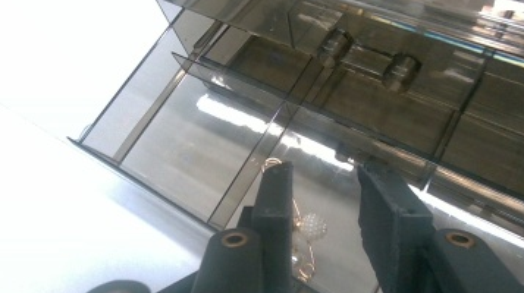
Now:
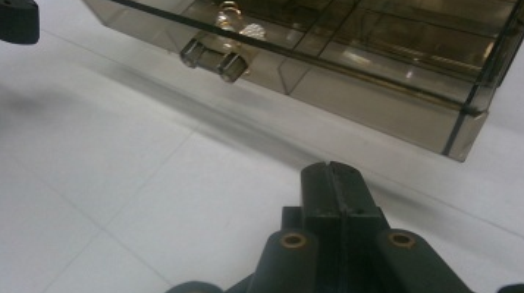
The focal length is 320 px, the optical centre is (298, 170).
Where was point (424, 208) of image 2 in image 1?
out of view
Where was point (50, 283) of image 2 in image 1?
out of view
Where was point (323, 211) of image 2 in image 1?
on the gripper
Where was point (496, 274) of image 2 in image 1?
out of view
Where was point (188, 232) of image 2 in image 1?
out of view
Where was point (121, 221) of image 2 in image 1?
out of view
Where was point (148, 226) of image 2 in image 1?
out of view
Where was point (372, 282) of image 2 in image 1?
on the gripper
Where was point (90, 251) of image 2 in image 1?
out of view
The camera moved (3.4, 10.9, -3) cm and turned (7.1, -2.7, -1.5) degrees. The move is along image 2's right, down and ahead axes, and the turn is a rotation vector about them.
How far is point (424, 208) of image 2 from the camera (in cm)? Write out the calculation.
In image 1: out of view, so can't triangulate
Estimated depth ≈ 14.3 cm
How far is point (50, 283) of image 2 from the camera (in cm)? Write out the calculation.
In image 1: out of view, so can't triangulate
Estimated depth ≈ 15.0 cm
